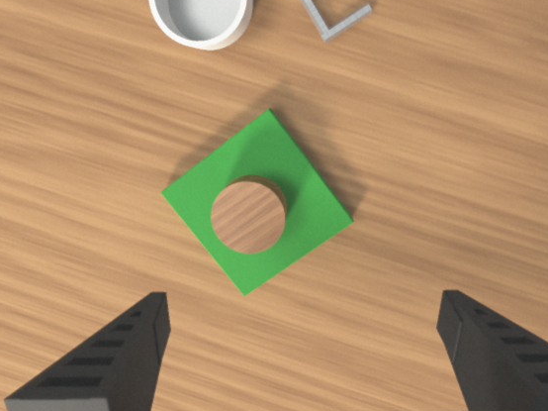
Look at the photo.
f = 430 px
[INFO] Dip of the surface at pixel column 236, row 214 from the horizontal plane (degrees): 0°
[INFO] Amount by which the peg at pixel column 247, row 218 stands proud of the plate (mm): 15 millimetres
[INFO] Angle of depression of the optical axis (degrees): 74°
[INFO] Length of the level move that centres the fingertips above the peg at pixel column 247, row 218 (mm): 31 millimetres
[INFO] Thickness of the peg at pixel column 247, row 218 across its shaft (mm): 32 millimetres
